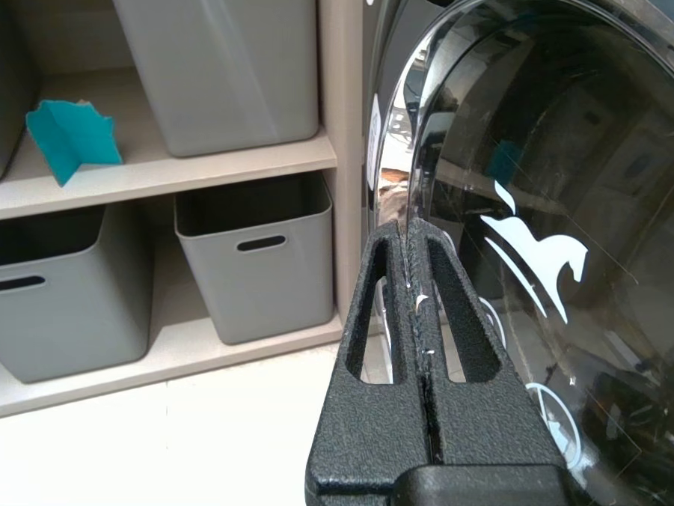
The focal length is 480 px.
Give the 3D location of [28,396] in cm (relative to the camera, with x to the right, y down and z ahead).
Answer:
(-56.1, 26.1, 92.1)

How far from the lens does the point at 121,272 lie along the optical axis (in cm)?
87.2

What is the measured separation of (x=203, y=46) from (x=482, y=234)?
1.568 ft

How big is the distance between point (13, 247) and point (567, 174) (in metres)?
1.030

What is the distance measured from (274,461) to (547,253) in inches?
28.43

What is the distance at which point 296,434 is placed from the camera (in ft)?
2.910

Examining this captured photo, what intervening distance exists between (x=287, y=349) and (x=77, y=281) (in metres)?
0.404

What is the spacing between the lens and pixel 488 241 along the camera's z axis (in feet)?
1.066

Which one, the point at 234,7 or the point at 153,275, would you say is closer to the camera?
the point at 234,7

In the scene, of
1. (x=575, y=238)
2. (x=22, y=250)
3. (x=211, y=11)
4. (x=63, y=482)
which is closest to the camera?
(x=575, y=238)

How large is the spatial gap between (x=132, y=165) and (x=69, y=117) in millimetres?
99

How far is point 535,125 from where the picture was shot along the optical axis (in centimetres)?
26.8

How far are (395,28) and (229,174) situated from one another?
386 mm

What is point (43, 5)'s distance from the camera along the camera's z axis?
0.887 metres

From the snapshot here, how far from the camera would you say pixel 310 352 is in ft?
3.316

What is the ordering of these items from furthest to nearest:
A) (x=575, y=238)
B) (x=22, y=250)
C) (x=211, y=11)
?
1. (x=22, y=250)
2. (x=211, y=11)
3. (x=575, y=238)

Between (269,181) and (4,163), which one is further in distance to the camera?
(269,181)

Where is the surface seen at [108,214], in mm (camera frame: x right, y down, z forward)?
(-381, -64, 842)

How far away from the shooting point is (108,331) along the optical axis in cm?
88.9

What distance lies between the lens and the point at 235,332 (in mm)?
959

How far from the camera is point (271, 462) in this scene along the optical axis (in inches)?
33.63

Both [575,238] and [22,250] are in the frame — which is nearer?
[575,238]

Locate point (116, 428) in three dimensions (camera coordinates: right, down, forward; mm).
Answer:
(-398, 318, 908)
